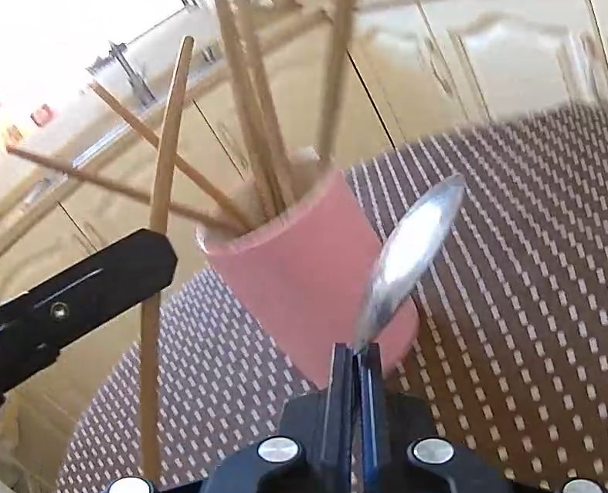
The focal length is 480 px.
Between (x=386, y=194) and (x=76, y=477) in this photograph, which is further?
(x=386, y=194)

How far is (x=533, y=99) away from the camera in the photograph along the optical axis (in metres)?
0.740

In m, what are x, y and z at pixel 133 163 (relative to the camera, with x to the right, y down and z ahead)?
(-0.426, -0.203, 1.117)

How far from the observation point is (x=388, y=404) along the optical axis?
0.323 feet

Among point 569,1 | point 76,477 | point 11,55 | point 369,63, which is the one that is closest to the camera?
point 76,477

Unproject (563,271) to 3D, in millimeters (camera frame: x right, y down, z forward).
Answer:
(140, 14, 232)

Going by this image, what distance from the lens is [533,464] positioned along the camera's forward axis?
6.41 inches

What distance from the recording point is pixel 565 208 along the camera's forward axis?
267 millimetres

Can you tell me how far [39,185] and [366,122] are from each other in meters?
1.039

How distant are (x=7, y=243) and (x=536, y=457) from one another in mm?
1228

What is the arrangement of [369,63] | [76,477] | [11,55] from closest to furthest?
1. [76,477]
2. [369,63]
3. [11,55]

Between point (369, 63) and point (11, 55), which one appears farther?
point (11, 55)

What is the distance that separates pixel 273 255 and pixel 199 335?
0.622ft

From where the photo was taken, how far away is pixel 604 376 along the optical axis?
173mm

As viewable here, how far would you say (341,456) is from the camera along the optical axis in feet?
0.272

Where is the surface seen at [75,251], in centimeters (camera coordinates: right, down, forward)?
(-58.6, 1.4, 112.0)

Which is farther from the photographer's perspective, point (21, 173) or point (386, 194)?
point (21, 173)

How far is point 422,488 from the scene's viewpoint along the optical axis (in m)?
0.073

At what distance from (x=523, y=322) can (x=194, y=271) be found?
1123 millimetres

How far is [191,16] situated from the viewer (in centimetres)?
159.1

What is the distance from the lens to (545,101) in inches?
28.22

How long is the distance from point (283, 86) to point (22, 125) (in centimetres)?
100.5

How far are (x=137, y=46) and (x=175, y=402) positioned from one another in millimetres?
1567
